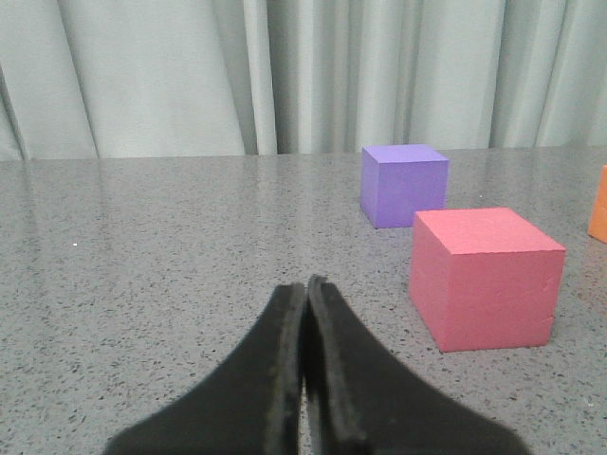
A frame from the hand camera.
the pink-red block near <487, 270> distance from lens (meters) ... 0.236
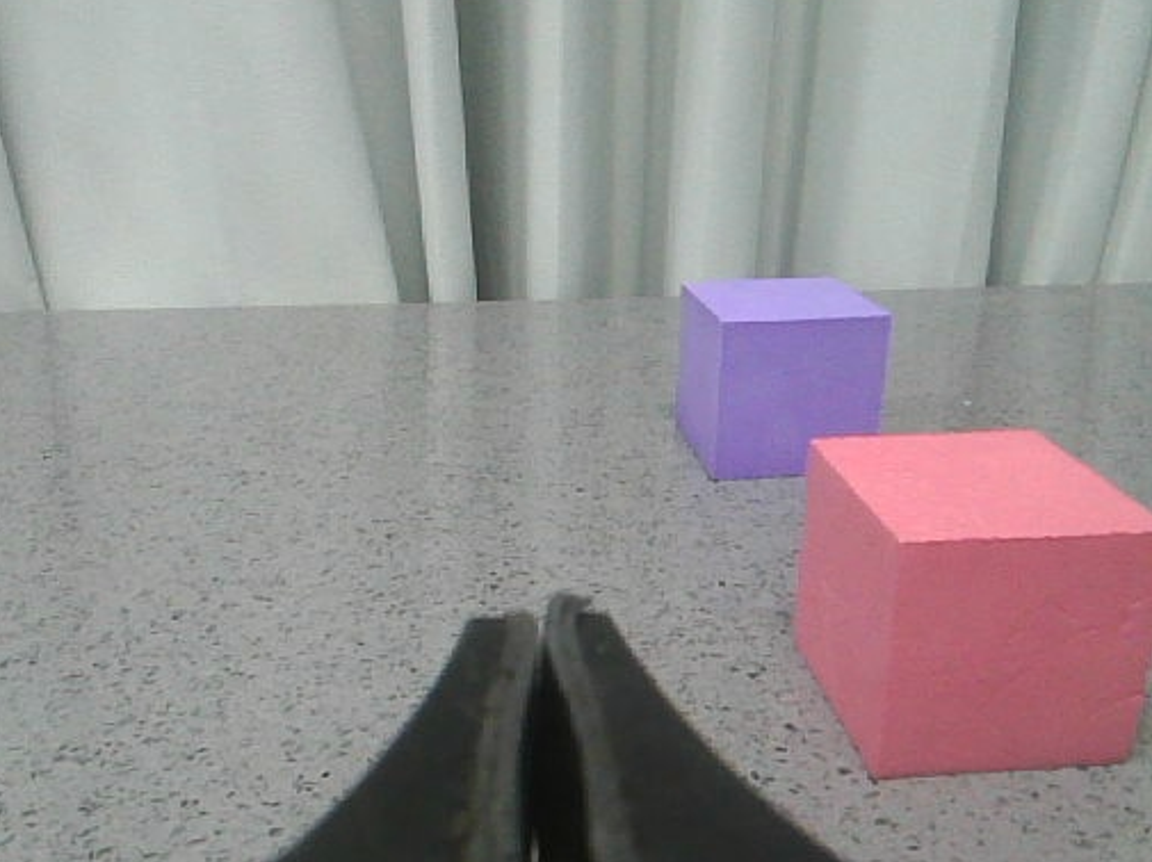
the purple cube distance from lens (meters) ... 0.391
